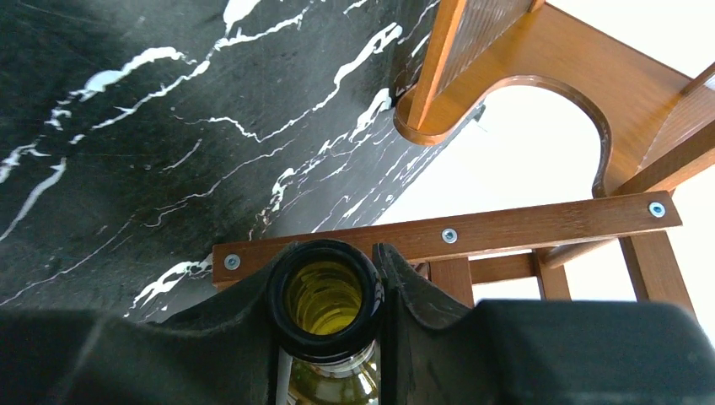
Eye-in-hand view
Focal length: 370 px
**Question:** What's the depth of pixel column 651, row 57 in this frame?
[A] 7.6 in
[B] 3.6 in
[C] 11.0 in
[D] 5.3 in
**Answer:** [C] 11.0 in

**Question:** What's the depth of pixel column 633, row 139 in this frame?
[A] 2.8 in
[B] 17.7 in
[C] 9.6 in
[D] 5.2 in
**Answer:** [C] 9.6 in

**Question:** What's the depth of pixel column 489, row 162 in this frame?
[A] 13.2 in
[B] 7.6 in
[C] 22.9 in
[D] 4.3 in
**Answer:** [C] 22.9 in

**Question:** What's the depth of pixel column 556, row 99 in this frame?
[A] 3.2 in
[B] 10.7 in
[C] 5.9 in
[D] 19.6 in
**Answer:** [D] 19.6 in

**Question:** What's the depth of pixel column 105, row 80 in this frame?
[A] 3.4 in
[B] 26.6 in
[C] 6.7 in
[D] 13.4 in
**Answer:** [A] 3.4 in

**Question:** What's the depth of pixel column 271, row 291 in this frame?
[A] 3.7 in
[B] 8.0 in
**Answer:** [A] 3.7 in

